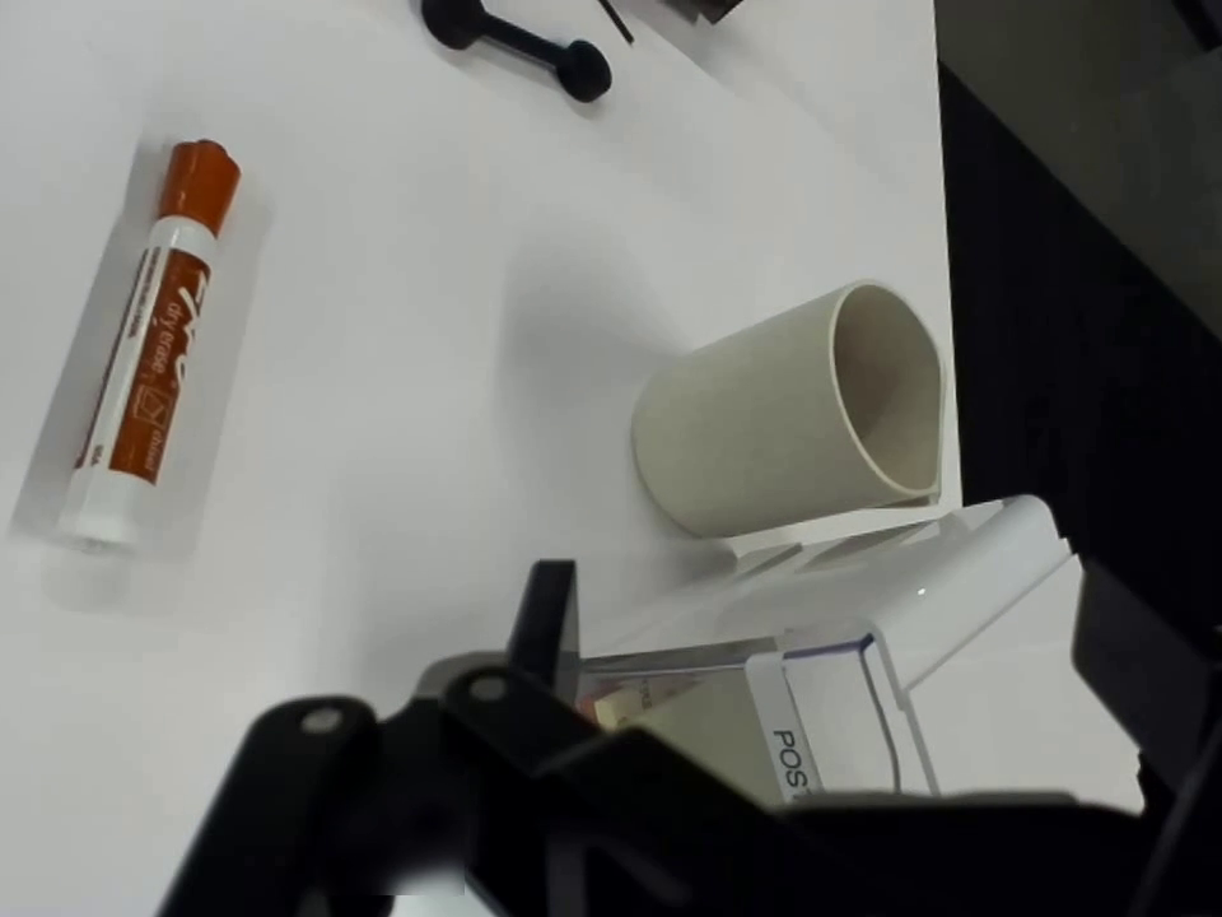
From this vantage point, how far off is the beige cup, in centimetres?
=> approximately 31.6 centimeters
Is the beige cup small enough across to fit a 5 centimeters opening? Yes or no?
=> no
The length of the beige cup is what, in centimetres?
=> approximately 12.2 centimeters
Estimate the distance that separates the label located at <178, 294> and the beige cup located at <789, 415>. Report lengths in centimetres.
=> approximately 18.7 centimeters
